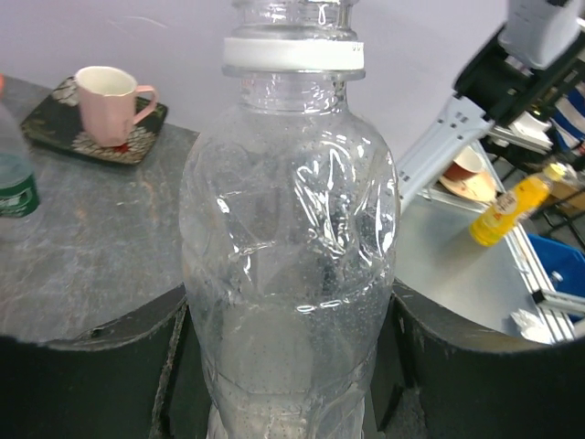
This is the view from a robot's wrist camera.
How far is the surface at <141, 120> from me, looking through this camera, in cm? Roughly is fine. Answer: Around 63 centimetres.
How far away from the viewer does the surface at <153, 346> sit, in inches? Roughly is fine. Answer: About 3 inches.
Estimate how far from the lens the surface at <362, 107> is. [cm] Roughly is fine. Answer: Maybe 75 centimetres.
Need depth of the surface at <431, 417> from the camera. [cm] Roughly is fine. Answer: The depth is 7 centimetres.
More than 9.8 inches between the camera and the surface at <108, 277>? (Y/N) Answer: Y
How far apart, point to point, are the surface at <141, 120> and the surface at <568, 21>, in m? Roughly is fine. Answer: Somewhere around 0.61 metres.
